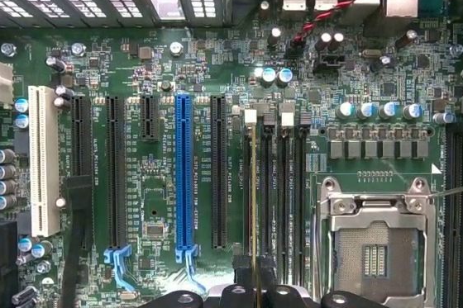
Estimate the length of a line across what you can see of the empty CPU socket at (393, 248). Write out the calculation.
True size ≈ 6.9 cm
Endpoints: (327, 248), (435, 249)
Size in the image = √((435 - 327)² + (249 - 248)²) = 108 px
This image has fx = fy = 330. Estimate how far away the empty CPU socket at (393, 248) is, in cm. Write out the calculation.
Depth = focal length · true size / size in the image = 330 · 6.9 / 108 = 21.1 cm
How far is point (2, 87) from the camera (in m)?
0.185
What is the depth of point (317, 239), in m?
0.199
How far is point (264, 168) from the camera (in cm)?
19.8
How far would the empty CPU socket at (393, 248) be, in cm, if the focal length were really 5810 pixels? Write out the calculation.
Depth = focal length · true size / size in the image = 5810 · 6.9 / 108 = 371.2 cm
